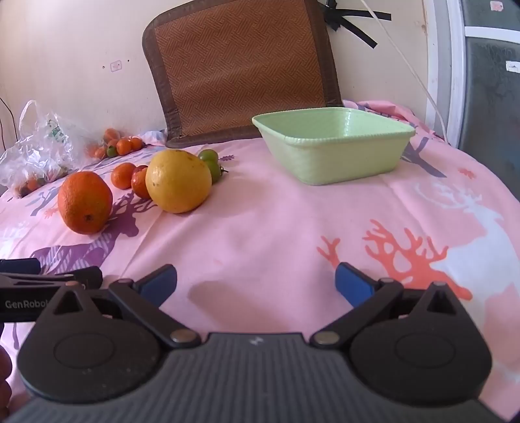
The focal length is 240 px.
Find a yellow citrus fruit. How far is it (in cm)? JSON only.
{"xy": [177, 176], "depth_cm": 20.3}
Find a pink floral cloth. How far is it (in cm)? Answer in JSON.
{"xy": [255, 257], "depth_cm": 17.2}
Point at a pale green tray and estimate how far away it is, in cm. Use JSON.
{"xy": [324, 146], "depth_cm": 20.3}
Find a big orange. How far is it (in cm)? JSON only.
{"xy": [84, 196], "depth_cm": 19.3}
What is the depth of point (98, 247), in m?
0.197
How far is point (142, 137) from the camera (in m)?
0.519
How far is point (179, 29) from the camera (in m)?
0.394
